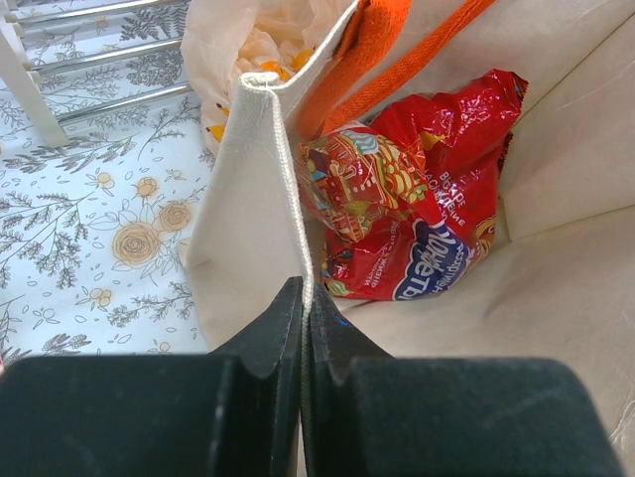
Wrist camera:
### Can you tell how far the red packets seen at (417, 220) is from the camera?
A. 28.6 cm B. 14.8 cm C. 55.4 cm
A

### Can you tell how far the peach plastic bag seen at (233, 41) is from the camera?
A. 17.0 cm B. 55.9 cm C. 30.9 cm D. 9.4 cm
C

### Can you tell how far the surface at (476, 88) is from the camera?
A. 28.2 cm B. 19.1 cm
A

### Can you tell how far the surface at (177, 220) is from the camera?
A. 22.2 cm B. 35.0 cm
B

